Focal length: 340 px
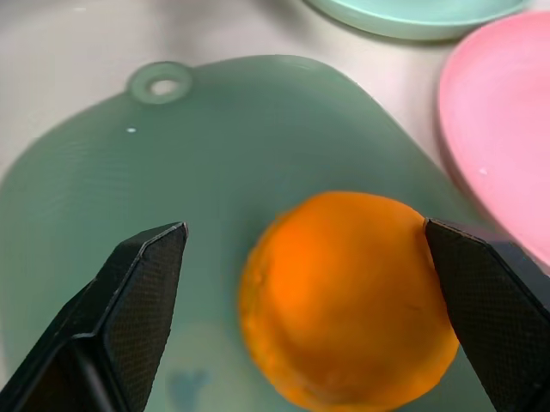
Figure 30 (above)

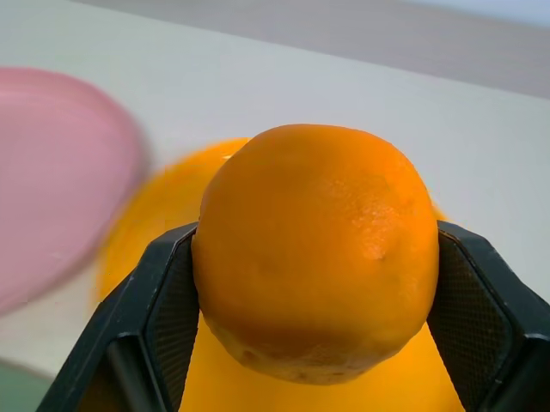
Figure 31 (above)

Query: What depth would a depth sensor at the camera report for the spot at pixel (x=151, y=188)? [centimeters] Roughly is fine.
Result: The distance from the camera to the spot at pixel (x=151, y=188) comes out to 21 cm.
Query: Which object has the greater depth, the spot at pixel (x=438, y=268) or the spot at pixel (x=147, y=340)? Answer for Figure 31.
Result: Checking the spot at pixel (x=438, y=268) against the spot at pixel (x=147, y=340), the farther from the camera turns out to be the spot at pixel (x=438, y=268).
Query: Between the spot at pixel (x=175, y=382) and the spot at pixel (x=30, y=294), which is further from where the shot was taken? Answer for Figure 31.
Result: Between the spot at pixel (x=175, y=382) and the spot at pixel (x=30, y=294), the one that lies farther from the camera is the spot at pixel (x=30, y=294).
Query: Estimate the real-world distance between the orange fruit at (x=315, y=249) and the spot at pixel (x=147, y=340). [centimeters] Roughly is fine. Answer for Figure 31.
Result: A string stretched from the orange fruit at (x=315, y=249) to the spot at pixel (x=147, y=340) would measure 3 cm.
